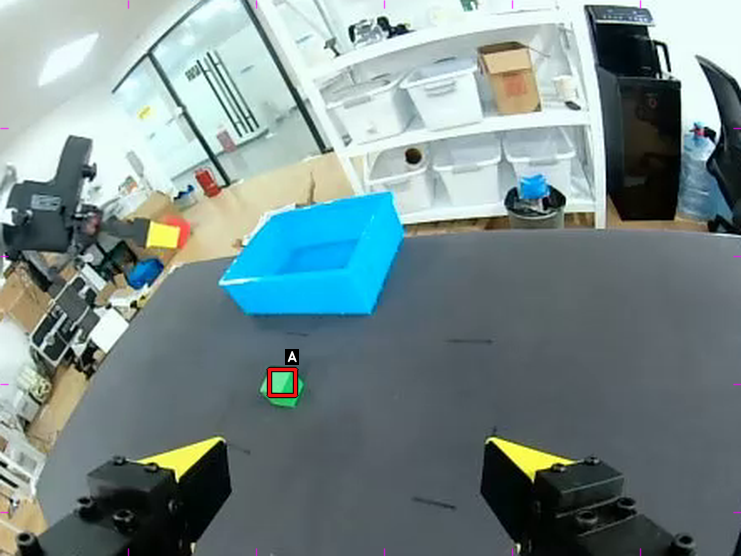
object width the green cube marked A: 4.5 cm
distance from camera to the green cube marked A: 35.6 cm
